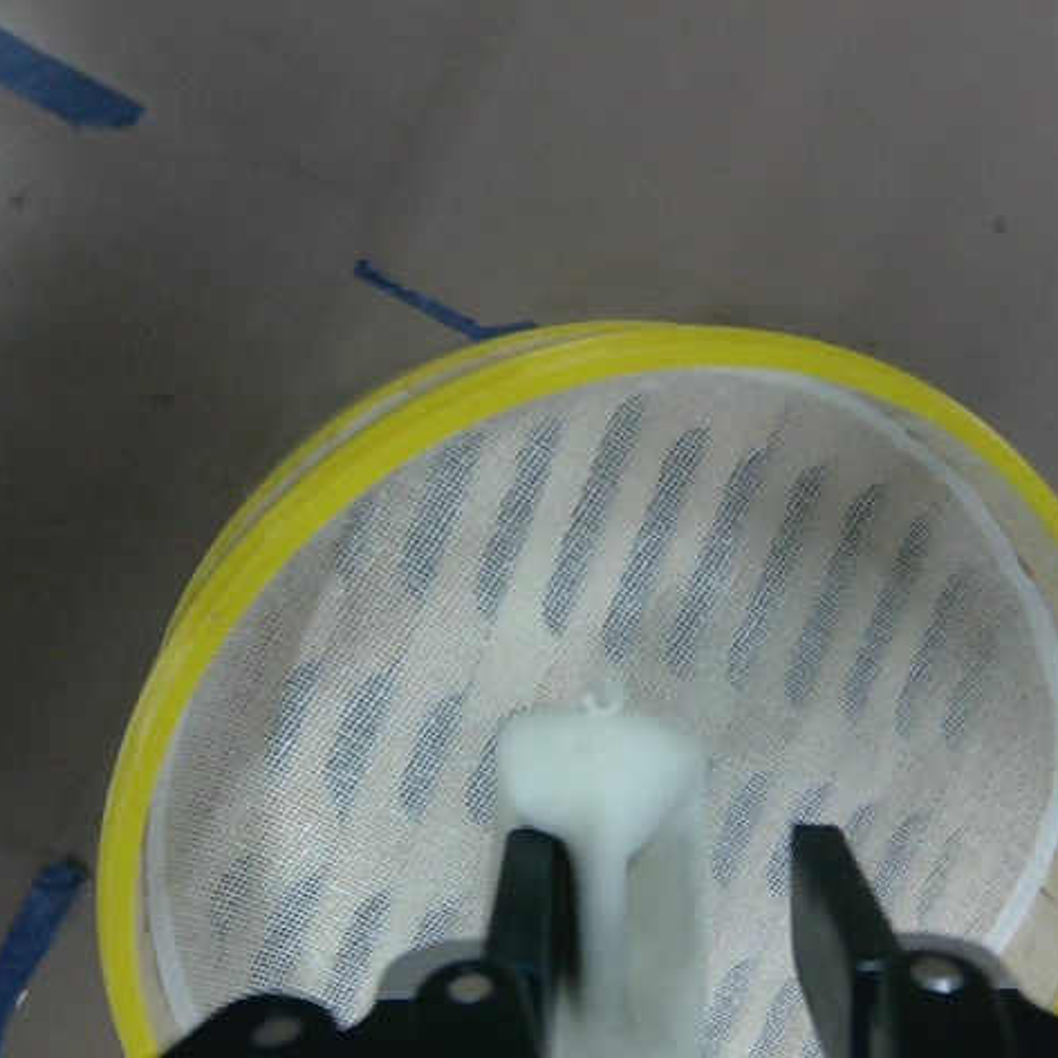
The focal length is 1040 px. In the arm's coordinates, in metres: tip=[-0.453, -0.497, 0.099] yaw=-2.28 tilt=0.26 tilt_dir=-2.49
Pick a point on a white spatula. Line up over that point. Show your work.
White spatula: at (599, 792)
Going straight down, the gripper lands at: (669, 889)
Gap right in the picture ≈ -0.011 m
Gap up in the picture ≈ 0.016 m
Picture right, in the arm's axes = (cos(yaw), sin(yaw)) = (cos(-2.28), sin(-2.28)) = (-0.651, -0.759)
Picture up, in the arm's axes = (-sin(yaw), cos(yaw)) = (0.759, -0.651)
Move = gap right * picture right + gap up * picture up = -0.011 * (-0.651, -0.759) + 0.016 * (0.759, -0.651) = (0.019, -0.002) m
Goal = tip + move = (-0.453, -0.497) + (0.019, -0.002) = (-0.434, -0.499) m
Distance to move = sqrt(0.019^2 + (-0.002)^2) = 0.019 m
Lined up to begin with (within 0.02 m)? 0.019 < 0.02, so yes
